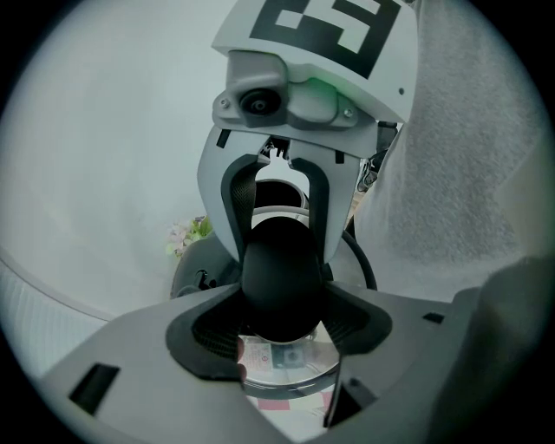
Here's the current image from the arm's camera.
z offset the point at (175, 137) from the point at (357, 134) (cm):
30.0
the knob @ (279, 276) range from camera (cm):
8.4
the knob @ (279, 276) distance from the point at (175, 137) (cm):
61.6
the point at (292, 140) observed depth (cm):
9.0
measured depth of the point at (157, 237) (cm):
49.0
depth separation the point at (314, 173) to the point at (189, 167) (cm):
38.7
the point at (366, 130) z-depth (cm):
7.8
